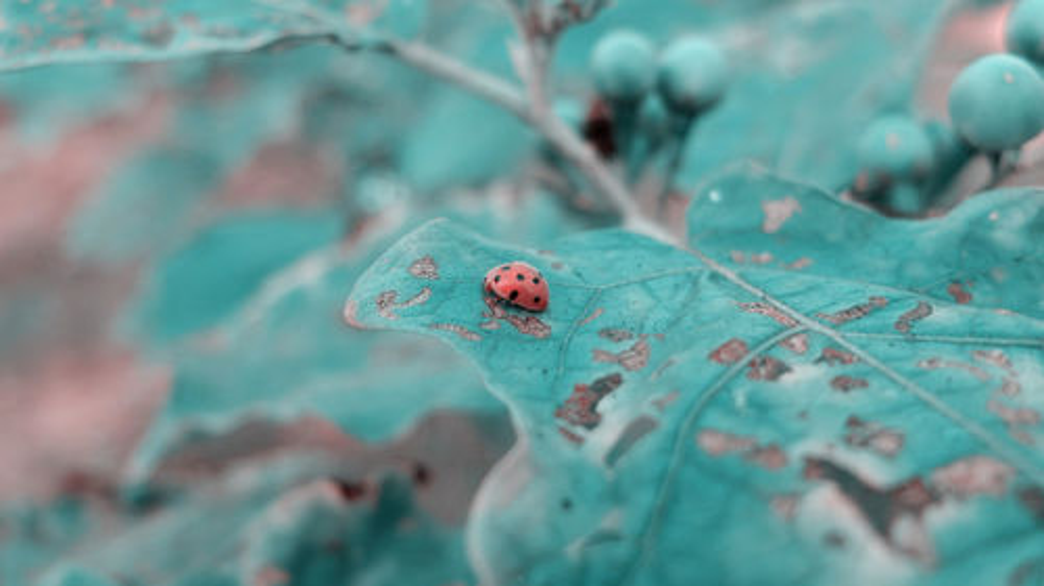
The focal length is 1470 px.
**Question:** the ladybug shell or the berry stem at (675, 159) nearer to camera
Tell me briefly.
**Answer:** The nearer one is the ladybug shell.

**Question:** the round berry at (692, 76) or the surface at (829, 441) nearer to camera
Tell me briefly.
**Answer:** The nearer one is the surface at (829, 441).

**Question:** the surface at (186, 11) or the surface at (560, 220) nearer to camera
Tell me briefly.
**Answer:** The nearer one is the surface at (186, 11).

